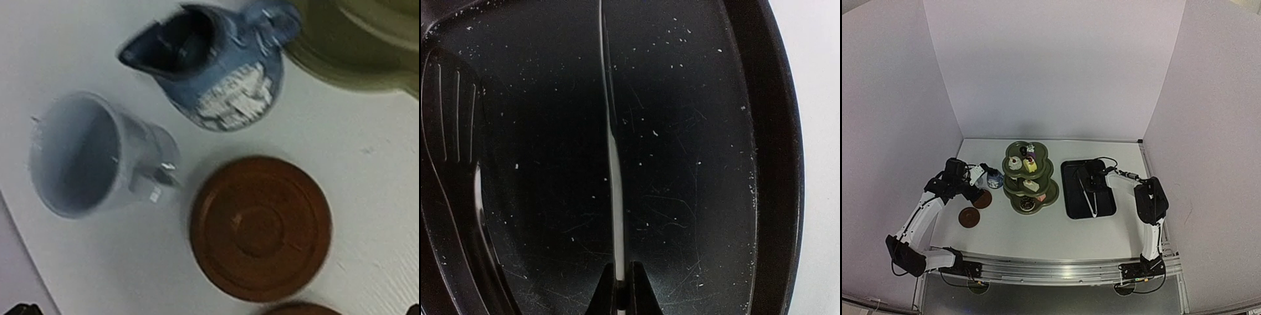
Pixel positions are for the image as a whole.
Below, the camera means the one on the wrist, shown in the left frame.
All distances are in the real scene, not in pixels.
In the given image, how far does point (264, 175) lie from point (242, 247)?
0.180 feet

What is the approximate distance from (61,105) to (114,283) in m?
0.167

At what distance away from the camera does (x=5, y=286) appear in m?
0.370

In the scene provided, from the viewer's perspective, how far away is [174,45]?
10.33 inches

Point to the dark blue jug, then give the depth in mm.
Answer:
(214, 61), 248 mm

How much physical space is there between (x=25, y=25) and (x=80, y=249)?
24.6 centimetres

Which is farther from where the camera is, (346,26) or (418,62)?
(346,26)

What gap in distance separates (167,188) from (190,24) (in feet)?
0.453

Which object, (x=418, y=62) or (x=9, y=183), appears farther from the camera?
(x=9, y=183)

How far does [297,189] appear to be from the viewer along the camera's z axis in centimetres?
29.4

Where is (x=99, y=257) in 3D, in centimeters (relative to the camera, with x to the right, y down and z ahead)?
(-9.9, 9.0, 36.5)

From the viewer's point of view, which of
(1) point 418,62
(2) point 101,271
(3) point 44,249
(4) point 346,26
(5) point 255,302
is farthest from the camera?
(3) point 44,249

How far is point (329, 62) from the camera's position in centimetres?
28.7

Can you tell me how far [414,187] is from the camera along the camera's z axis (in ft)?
0.884

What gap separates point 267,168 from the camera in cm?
30.2

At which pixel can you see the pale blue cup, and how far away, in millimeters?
(87, 154), 310 millimeters

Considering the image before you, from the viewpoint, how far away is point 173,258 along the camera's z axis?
337 mm

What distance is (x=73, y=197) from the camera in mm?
284

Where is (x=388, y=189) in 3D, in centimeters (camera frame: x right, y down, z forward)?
(12.4, 2.4, 27.7)
